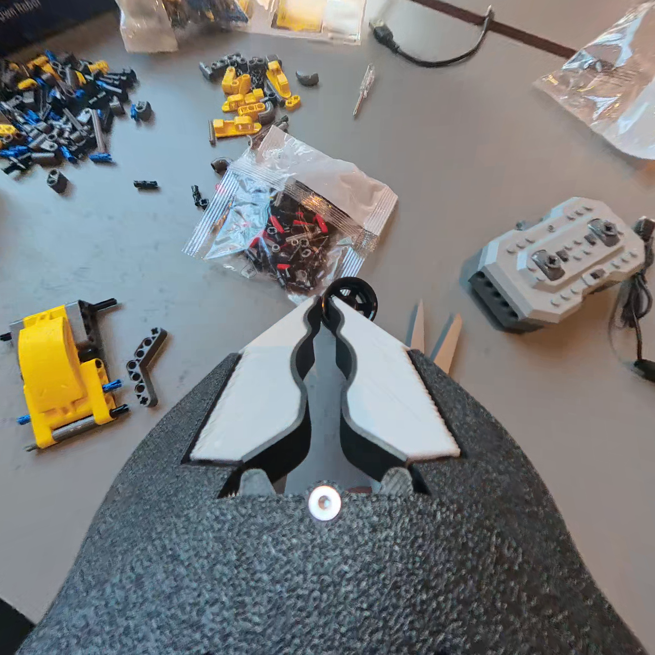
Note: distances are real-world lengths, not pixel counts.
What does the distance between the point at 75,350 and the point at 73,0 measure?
0.34 meters

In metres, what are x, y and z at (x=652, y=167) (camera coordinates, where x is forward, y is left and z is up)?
(0.241, -0.285, 0.140)

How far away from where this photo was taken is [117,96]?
23.7 cm

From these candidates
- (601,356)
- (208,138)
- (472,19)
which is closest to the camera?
(601,356)

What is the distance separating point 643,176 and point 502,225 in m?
0.14

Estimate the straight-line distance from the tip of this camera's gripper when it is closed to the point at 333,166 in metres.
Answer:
0.12

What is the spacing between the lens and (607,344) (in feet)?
0.63

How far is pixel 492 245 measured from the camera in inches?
7.05

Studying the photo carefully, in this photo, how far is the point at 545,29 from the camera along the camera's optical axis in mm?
294

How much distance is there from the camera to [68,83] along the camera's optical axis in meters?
0.23

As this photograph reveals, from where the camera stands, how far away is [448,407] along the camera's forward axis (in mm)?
76

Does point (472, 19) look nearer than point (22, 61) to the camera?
No

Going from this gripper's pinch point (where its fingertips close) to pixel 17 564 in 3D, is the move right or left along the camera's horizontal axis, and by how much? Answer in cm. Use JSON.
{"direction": "left", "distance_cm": 16.4}

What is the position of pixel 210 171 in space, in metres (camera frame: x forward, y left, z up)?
(0.225, 0.096, 0.128)

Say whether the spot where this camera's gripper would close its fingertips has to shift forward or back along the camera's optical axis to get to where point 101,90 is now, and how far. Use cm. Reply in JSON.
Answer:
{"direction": "forward", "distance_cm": 8.5}

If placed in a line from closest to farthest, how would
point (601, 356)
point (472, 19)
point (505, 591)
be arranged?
point (505, 591)
point (601, 356)
point (472, 19)

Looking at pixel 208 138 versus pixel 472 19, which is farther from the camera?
pixel 472 19

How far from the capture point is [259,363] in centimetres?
9.1

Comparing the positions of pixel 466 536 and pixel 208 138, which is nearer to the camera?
pixel 466 536

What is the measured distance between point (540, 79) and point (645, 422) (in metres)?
0.32

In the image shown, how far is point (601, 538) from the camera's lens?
15.9 cm

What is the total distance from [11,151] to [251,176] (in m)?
0.19

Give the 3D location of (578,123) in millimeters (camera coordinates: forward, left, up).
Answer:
(254, -232, 188)

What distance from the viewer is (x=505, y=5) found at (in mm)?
303

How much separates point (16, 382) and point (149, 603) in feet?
0.70

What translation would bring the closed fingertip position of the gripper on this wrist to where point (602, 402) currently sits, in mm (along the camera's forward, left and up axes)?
(28, -182, -63)

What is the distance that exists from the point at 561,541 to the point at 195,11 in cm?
41.7
